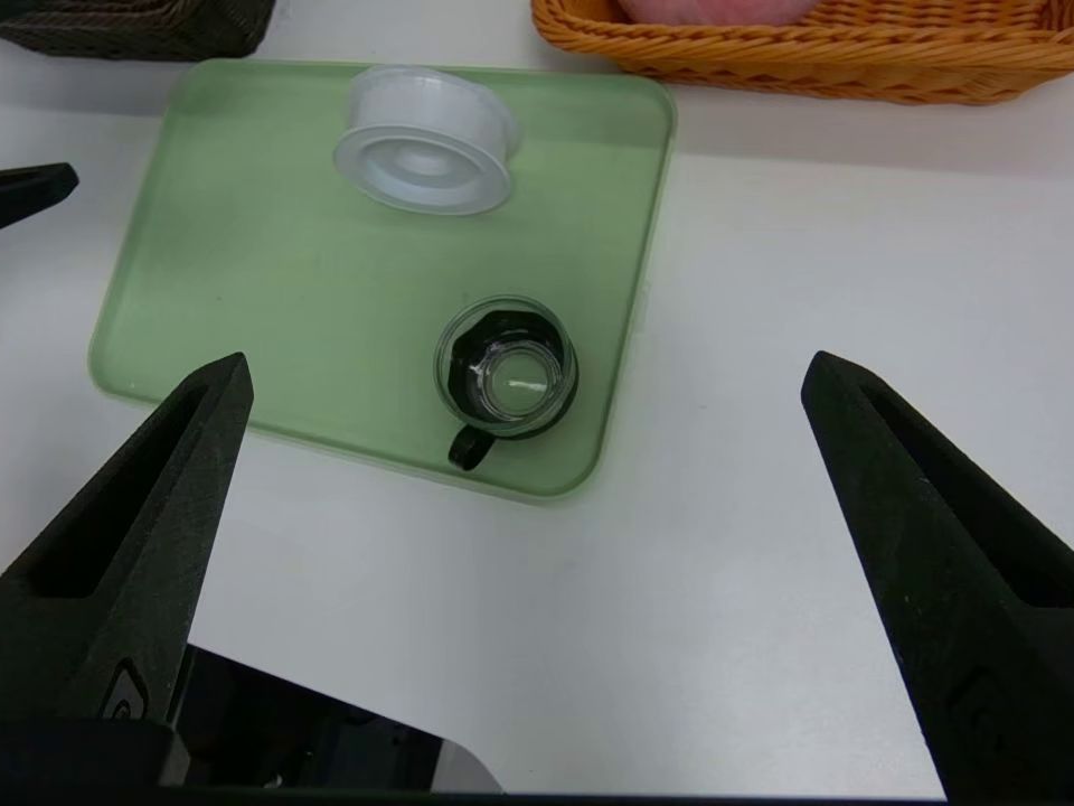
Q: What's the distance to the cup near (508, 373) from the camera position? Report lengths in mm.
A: About 440 millimeters from the camera.
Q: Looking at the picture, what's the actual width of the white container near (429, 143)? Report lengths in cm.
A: 8.8 centimeters, roughly.
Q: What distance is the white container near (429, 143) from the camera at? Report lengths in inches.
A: The camera is 16.6 inches from the white container near (429, 143).
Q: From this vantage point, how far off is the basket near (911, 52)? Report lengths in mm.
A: Somewhere near 326 millimeters.
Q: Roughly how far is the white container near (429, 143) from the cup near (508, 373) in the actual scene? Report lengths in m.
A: I'd say 0.142 meters.
